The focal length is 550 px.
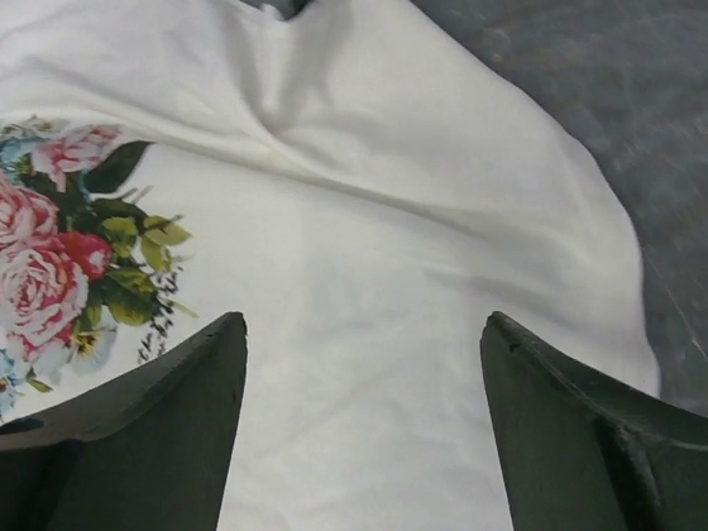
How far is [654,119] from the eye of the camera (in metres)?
0.261

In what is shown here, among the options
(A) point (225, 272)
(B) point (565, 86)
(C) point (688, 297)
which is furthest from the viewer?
(A) point (225, 272)

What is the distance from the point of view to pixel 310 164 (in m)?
0.301

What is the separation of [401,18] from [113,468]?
29.4 cm

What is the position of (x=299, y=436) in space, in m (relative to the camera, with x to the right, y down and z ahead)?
(-0.028, 0.086, 0.277)

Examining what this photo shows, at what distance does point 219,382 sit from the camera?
12.0 centimetres

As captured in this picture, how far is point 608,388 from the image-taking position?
0.091m

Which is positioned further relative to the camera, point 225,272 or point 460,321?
point 225,272

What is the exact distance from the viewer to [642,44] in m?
0.270

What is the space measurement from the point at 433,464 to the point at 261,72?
23.8 centimetres

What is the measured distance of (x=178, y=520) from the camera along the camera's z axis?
97 millimetres

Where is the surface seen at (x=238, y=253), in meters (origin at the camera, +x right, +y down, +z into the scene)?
(-0.064, -0.007, 0.305)

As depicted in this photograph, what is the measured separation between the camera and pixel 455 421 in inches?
10.18

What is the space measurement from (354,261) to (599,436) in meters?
0.218

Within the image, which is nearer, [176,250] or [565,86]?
[565,86]

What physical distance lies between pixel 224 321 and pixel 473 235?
0.553 ft

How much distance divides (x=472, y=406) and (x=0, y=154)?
0.313 meters

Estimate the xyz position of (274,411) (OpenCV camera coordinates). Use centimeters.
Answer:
(-4.0, 7.5, 28.3)

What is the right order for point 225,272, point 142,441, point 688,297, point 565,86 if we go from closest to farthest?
point 142,441
point 688,297
point 565,86
point 225,272

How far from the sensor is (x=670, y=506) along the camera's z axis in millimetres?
56

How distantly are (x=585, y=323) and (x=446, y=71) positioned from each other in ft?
0.492

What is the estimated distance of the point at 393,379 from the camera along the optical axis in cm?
27.0

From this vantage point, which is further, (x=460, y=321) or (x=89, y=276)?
(x=89, y=276)
